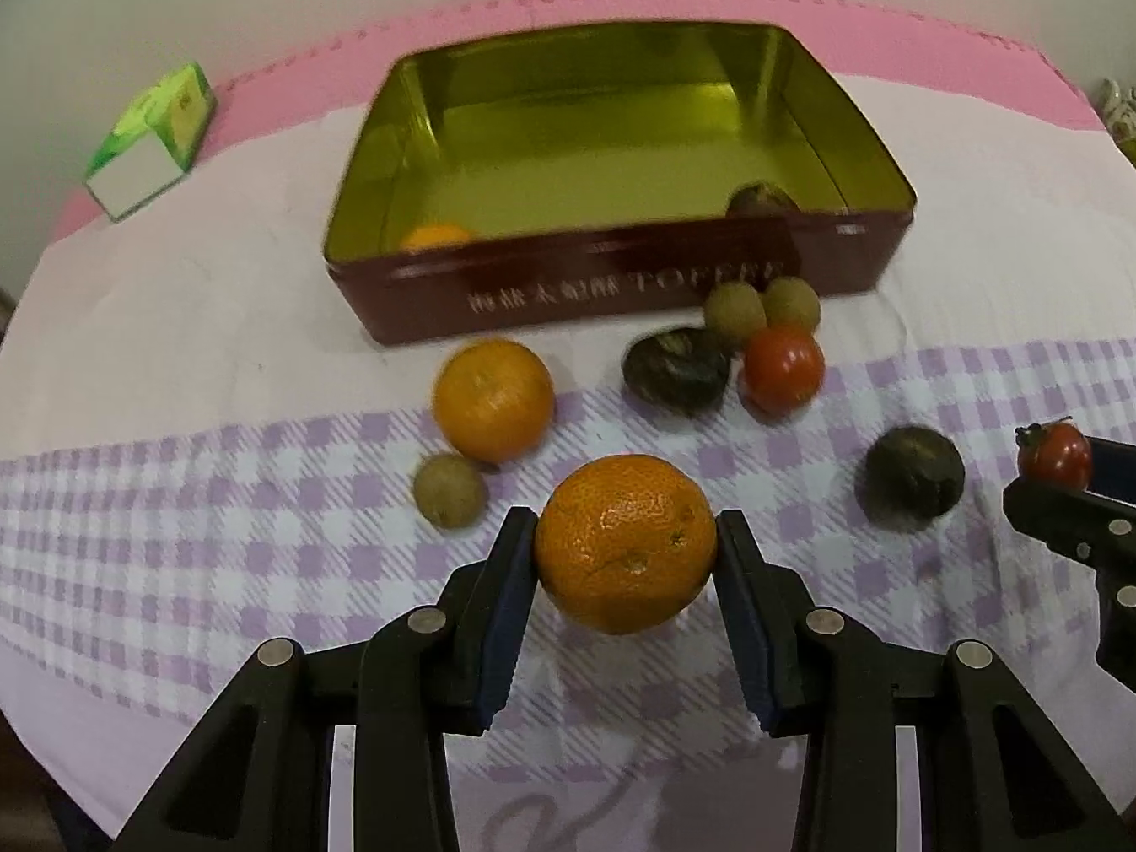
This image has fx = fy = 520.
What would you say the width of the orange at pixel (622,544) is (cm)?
4
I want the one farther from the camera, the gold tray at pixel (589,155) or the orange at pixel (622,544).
gold tray
